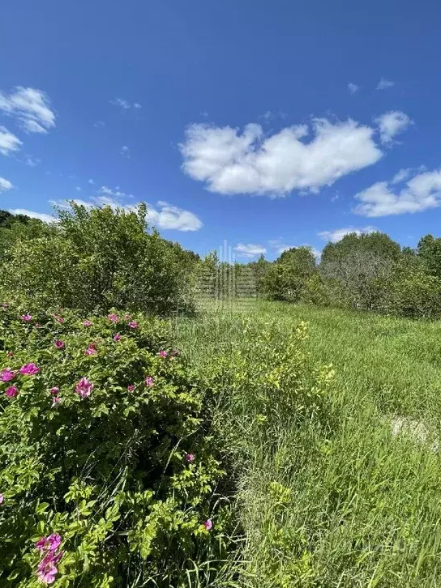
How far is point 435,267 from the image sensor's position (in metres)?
11.6

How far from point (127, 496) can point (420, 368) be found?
13.5 ft

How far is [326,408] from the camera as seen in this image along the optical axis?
2433 millimetres

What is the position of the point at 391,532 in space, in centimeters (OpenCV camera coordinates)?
(82, 115, 140)

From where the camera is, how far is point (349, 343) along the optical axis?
5.05m

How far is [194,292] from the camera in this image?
7.67 meters

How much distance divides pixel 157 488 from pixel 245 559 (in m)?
0.53

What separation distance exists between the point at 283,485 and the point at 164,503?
769 mm

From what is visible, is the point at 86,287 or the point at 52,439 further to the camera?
the point at 86,287

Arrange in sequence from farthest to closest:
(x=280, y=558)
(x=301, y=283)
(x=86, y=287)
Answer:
(x=301, y=283) > (x=86, y=287) > (x=280, y=558)

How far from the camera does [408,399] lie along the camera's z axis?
121 inches

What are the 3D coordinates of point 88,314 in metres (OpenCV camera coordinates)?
(-1.60, 0.25, 3.61)

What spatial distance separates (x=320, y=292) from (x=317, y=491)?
12.3m

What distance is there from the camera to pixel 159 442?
184 cm

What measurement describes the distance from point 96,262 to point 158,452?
10.3 feet

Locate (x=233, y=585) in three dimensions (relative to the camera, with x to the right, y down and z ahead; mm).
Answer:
(56, 1197, 1201)

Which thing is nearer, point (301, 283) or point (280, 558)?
point (280, 558)

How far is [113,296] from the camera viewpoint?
4112mm

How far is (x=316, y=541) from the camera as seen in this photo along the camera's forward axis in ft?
4.73

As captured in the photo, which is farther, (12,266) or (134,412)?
(12,266)

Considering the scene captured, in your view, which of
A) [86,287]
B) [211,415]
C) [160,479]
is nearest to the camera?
[160,479]

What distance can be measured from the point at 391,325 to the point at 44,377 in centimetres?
748

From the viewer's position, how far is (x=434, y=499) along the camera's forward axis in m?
1.63
